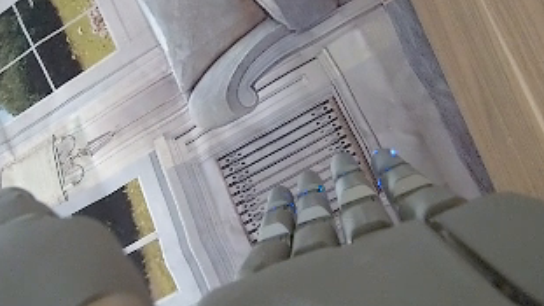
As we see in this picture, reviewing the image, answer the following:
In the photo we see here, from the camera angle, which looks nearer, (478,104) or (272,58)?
(478,104)

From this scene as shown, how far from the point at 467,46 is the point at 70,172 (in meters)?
0.57

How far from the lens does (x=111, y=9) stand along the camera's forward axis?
607 mm

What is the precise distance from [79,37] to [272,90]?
0.33 metres

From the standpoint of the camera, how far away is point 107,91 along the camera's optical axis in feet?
2.00

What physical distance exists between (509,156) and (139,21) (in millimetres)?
532

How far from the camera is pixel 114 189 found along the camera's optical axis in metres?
0.58

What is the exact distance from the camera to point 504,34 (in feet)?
1.12

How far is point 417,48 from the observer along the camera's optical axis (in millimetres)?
532

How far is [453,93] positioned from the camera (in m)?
0.50

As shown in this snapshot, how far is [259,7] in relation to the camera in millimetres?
574

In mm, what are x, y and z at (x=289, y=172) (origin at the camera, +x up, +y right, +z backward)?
(-24, 23, -532)

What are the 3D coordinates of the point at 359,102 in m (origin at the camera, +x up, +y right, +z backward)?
(0.064, 0.118, -0.535)

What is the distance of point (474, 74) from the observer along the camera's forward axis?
0.43m

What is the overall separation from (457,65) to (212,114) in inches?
12.70

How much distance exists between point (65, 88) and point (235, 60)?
0.944 feet

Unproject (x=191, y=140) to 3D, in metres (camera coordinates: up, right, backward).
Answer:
(0.016, -0.119, -0.564)

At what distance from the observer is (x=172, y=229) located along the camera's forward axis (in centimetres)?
54.6

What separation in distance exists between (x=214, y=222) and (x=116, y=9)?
0.35m
